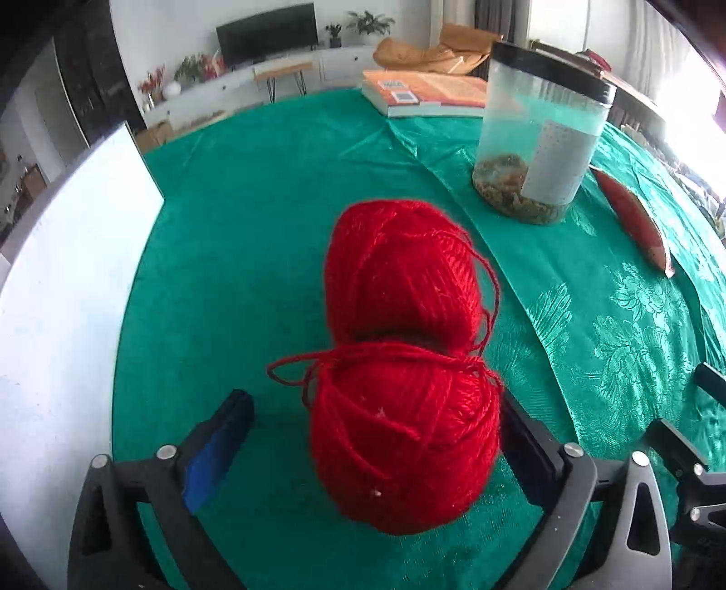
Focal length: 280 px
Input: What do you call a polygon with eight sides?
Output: A polygon with eight sides is called an octagon.
Input: Which is at less depth: point (450, 200) or point (208, 296)? Tell me briefly.
Output: Going with point (208, 296).
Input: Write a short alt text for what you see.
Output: A bundle of red yarn lies on a green patterned tablecloth between dark gripper fingers, with a jar and a book behind it.
Input: From where this photo was taken, how far away is point (424, 526)? Tell me briefly.
Output: 61 millimeters from the camera.
Input: In this picture, how far from the camera is the green tablecloth located at (254, 218)? Tell me briefly.
Output: Looks like 178 millimeters.
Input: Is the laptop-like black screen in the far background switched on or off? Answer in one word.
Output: Off
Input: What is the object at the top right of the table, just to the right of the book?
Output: A clear jar with a dark lid
Input: camera to point (492, 514) distance pls
Tell me briefly.
Output: About 84 millimeters.
